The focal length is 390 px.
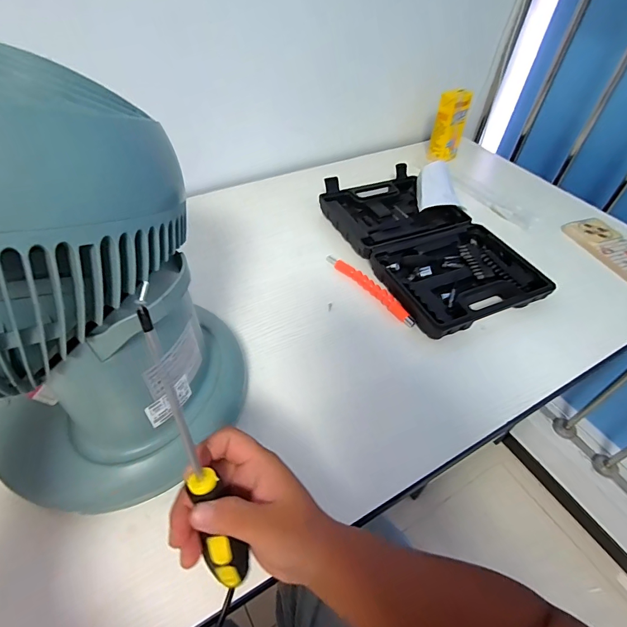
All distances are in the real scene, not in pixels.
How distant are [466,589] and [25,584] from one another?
35.3 cm

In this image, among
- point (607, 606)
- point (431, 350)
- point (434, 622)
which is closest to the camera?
point (434, 622)

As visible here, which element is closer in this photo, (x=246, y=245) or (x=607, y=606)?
(x=246, y=245)

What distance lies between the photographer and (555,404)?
1.170 metres

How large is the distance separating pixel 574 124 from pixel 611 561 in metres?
1.119

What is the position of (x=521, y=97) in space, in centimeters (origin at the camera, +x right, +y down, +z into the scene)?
(52.7, -54.8, 98.4)

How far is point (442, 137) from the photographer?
2.699 feet

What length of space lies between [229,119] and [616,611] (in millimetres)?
1591

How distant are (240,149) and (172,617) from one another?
102.5cm

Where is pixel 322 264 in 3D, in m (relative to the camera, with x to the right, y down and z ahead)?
(0.013, -0.075, 0.591)

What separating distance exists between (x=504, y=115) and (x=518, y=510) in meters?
1.104

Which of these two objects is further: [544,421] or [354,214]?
[544,421]

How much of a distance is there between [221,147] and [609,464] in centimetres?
136.9

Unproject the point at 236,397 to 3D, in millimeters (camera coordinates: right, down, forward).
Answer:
(-79, 87, 400)

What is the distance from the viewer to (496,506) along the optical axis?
1126mm

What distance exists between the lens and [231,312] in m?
0.517

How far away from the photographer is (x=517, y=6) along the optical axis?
831 mm

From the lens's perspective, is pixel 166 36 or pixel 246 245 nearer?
pixel 246 245

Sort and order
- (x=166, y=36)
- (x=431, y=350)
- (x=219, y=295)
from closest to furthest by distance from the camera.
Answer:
(x=431, y=350) → (x=219, y=295) → (x=166, y=36)

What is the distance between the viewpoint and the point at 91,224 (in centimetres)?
20.4

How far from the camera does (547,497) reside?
3.763 ft

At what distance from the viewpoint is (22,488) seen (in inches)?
13.11

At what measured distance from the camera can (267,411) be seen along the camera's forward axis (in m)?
0.420
